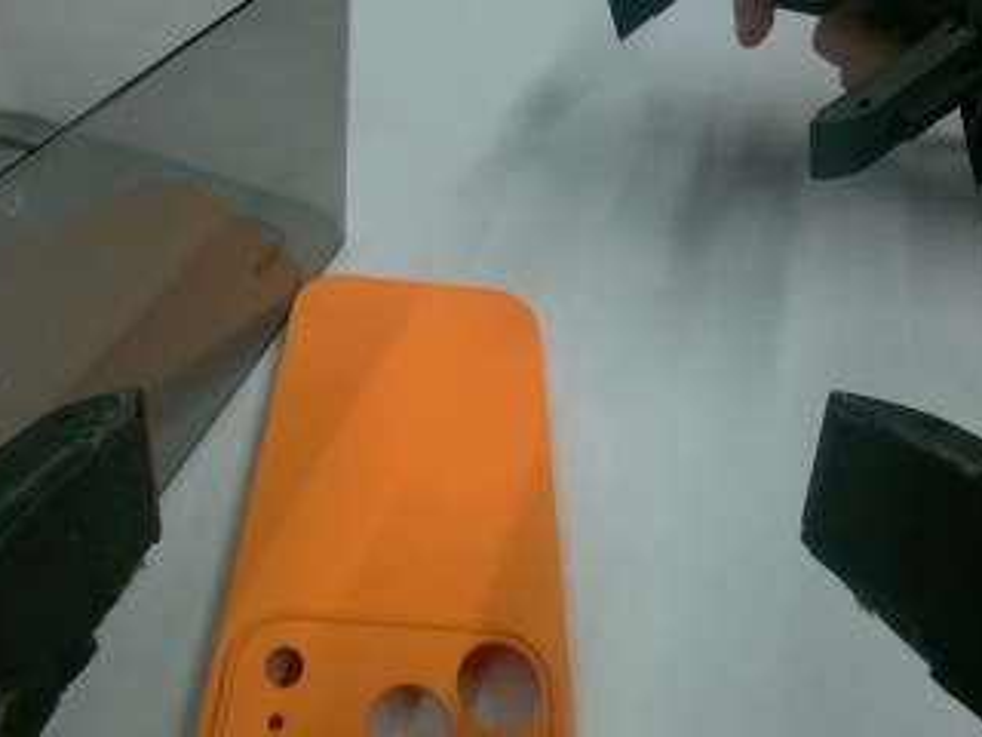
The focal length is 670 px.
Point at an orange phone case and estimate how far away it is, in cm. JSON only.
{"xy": [391, 631], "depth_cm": 14.0}
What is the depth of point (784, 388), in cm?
21.0
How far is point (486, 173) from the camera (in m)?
0.269
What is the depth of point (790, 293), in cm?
23.8
